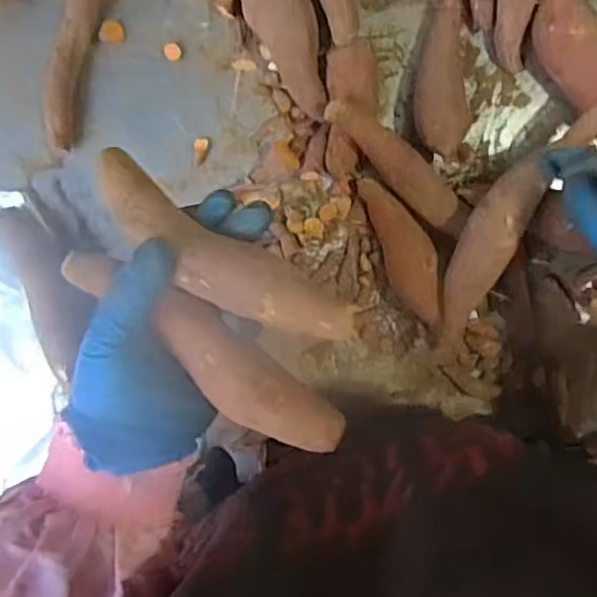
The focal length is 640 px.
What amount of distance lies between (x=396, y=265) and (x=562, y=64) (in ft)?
0.64

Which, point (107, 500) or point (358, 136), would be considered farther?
point (358, 136)

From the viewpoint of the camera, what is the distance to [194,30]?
464 mm

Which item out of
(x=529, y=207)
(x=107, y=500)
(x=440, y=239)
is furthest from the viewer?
(x=440, y=239)

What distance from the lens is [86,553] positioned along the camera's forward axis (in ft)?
1.01

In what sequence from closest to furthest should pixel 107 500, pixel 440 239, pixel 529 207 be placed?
pixel 107 500 < pixel 529 207 < pixel 440 239

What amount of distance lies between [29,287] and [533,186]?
35.3 cm

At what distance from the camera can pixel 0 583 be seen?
0.973ft

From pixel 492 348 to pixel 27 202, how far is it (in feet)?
1.17

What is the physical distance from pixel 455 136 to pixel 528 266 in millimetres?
119

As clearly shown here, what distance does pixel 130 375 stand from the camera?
1.039 feet

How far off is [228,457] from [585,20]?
406 mm

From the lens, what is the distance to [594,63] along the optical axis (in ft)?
1.40

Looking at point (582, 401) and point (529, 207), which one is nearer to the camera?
point (529, 207)

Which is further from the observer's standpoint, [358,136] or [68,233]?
[68,233]

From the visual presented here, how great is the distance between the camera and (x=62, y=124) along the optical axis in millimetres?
464

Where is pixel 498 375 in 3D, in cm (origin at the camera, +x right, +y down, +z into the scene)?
(15.9, 5.9, 48.8)

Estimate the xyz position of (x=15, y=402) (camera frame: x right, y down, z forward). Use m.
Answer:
(-0.202, 0.073, 0.520)

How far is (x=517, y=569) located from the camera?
0.22 m

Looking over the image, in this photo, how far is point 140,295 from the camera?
31.0 centimetres

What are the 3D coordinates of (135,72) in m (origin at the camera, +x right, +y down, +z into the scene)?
(-0.112, -0.163, 0.468)

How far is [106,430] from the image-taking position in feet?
1.04

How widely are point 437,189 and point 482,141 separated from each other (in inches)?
2.29
